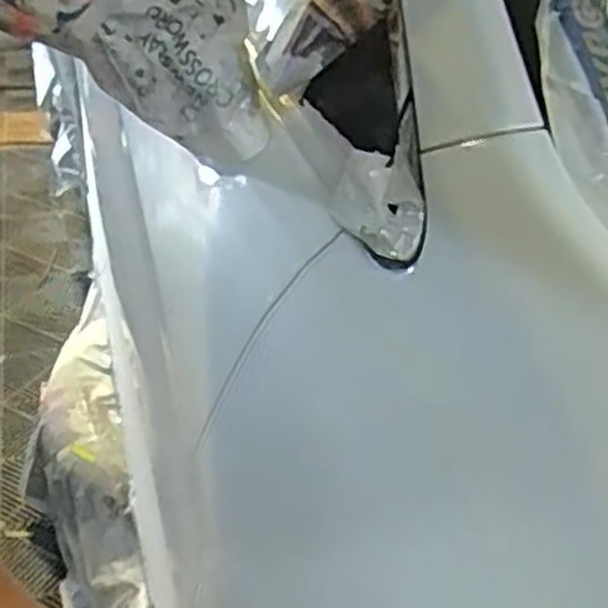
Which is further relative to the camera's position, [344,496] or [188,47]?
[188,47]

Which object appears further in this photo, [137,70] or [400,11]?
[137,70]

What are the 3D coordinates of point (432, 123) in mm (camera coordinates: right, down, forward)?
(81, -113, 524)

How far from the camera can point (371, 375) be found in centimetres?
49.9

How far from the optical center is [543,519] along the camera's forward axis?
40.0 cm

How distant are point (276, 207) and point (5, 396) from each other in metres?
1.713

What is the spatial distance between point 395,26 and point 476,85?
0.371 feet

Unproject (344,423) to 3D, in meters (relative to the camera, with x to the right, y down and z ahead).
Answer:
(0.024, 0.069, 0.500)

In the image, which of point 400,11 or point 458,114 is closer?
point 458,114

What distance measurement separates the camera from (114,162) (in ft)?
5.683

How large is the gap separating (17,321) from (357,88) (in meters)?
1.932

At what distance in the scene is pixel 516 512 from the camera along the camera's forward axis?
0.409 metres

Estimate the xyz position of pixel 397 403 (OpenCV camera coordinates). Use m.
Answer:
(0.053, 0.056, 0.479)

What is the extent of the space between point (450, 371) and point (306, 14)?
0.291 m

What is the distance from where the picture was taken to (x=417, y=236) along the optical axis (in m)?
0.493

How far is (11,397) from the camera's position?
2.157 meters

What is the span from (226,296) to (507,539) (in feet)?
1.201

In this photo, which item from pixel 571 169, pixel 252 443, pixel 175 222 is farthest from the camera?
pixel 175 222

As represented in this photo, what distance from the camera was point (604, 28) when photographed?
476 mm

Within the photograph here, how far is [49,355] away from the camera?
88.45 inches

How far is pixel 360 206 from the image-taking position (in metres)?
0.540

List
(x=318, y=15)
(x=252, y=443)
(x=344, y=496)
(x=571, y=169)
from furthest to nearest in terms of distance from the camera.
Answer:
1. (x=318, y=15)
2. (x=252, y=443)
3. (x=344, y=496)
4. (x=571, y=169)
